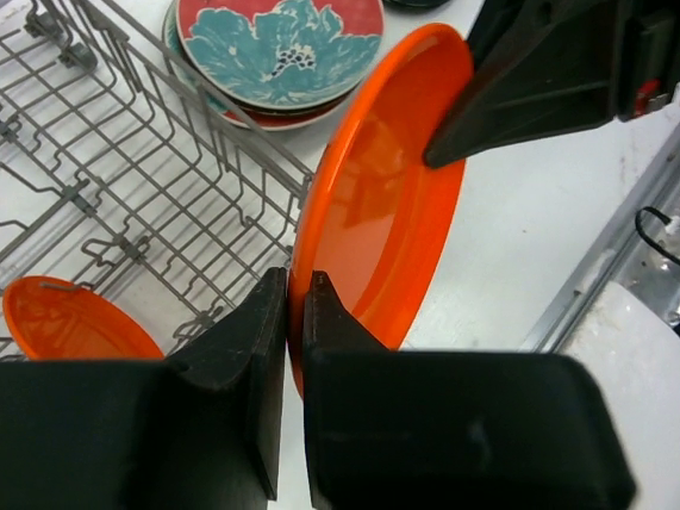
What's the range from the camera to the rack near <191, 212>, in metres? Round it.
0.50 metres, roughly.

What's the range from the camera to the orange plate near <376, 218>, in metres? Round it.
0.21 metres, roughly.

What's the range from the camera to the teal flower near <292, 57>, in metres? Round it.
0.48 metres, roughly.

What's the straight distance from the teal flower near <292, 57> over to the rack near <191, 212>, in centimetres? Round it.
Best guess: 19 centimetres.

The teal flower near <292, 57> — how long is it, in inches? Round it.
It comes to about 7 inches.

